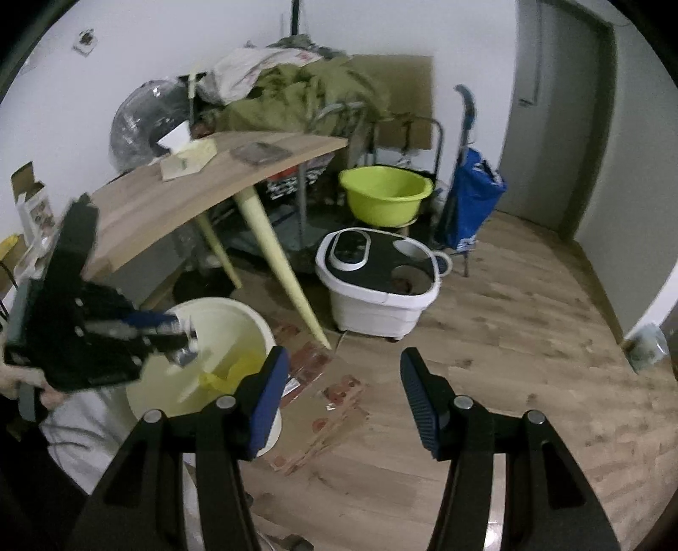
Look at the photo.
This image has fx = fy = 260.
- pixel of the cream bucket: (254, 326)
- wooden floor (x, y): (508, 339)
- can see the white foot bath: yes
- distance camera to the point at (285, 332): 63.4 cm
